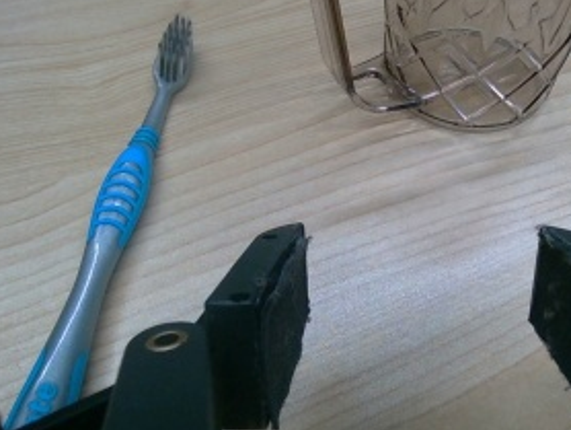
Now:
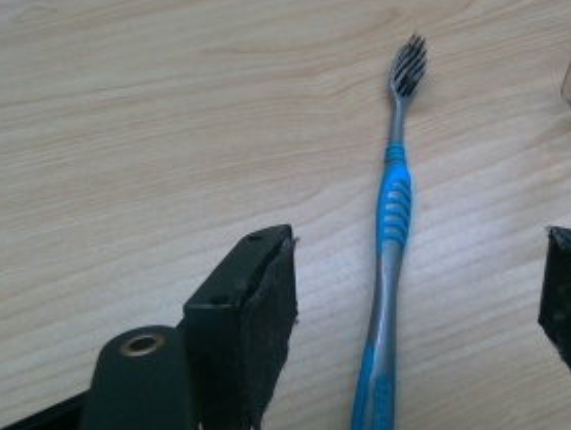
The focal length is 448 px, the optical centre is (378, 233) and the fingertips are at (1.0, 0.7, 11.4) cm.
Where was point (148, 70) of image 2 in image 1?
out of view
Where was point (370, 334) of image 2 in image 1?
[54, 334]
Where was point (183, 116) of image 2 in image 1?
out of view
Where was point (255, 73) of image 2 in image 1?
[12, 65]
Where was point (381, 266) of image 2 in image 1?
[86, 256]
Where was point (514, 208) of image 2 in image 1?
[274, 189]
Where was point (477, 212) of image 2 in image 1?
[233, 195]
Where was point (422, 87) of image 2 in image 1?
[198, 74]
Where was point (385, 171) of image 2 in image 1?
[121, 155]
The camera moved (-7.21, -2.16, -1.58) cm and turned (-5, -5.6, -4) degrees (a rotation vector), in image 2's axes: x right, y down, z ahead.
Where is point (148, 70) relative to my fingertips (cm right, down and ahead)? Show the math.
Same point in image 1: out of view, so can't triangulate
Depth by eye: about 20.9 cm
Right of the camera = (x - centre x) * depth / focal length = (148 - 378) * 20.9 / 448 = -10.7 cm
Down from the camera = (y - centre y) * depth / focal length = (70 - 233) * 20.9 / 448 = -7.6 cm
Offset = (right, down, depth) - fingertips = (-10.7, -7.6, 20.9) - (1.0, 0.7, 11.4) = (-11.7, -8.3, 9.5) cm
Would closing now pinch that exact spot? no
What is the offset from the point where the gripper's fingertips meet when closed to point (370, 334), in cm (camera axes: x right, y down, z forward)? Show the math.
Same point in image 1: (54, 334)
Lens distortion: small
Corrected for the turn = (54, 334) rotated by (5, 5.6, 4) degrees = (116, 269)
Parallax in x = 116 - 370 = -254 px
Pixels from centre = 116 - 378 = -262 px
Depth = (focal length * move right - pixels from centre * move ahead) / parallax = (448 * (-7.21) - (-262) * (-1.58)) / (-254) = (-3230.08 - 413.96) / (-254) = -3644.04 / (-254) = 14.3 cm
Right of the camera = (x - centre x) * depth / focal length = (370 - 378) * 14.3 / 448 = -0.3 cm
Down from the camera = (y - centre y) * depth / focal length = (334 - 233) * 14.3 / 448 = 3.2 cm
Offset = (right, down, depth) - fingertips = (-0.3, 3.2, 14.3) - (1.0, 0.7, 11.4) = (-1.3, 2.5, 2.9) cm
Would closing now pinch that exact spot? no
